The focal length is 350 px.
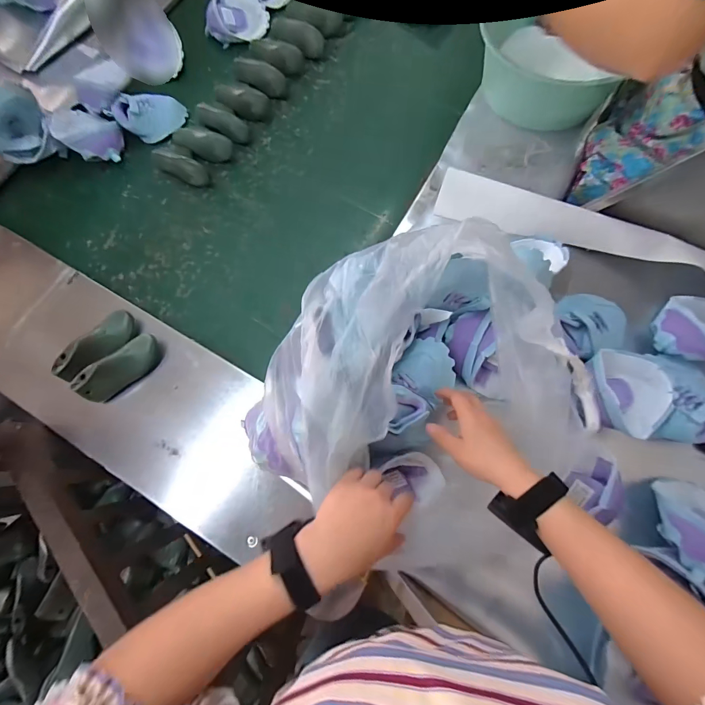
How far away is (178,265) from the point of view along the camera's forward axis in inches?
27.12

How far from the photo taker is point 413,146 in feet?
2.43

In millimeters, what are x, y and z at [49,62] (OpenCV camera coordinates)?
(-686, -655, 800)

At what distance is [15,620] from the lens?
0.74 metres

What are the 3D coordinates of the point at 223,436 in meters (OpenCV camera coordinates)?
(-0.216, 0.142, 0.595)

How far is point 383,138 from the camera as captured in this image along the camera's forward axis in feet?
2.48

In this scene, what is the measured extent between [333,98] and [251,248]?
16.28 inches

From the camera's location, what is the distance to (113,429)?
0.58m

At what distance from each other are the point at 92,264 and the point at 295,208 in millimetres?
418

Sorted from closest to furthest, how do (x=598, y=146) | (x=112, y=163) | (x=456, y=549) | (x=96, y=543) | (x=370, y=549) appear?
(x=370, y=549), (x=456, y=549), (x=96, y=543), (x=598, y=146), (x=112, y=163)

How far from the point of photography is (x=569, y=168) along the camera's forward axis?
2.245 feet

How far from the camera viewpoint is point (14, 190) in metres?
0.75

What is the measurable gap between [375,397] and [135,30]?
1.01 meters

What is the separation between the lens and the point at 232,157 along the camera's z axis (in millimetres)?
759

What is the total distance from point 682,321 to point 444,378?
1.260ft

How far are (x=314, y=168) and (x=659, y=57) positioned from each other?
548 mm

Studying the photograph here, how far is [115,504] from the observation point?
812 millimetres

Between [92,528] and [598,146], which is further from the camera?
[598,146]

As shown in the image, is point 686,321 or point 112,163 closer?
point 686,321

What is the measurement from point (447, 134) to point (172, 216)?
1.951ft

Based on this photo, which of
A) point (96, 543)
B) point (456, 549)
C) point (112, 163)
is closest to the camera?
point (456, 549)

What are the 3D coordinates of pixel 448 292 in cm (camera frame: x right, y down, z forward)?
(13.3, -8.2, 49.0)

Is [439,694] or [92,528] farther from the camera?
[92,528]
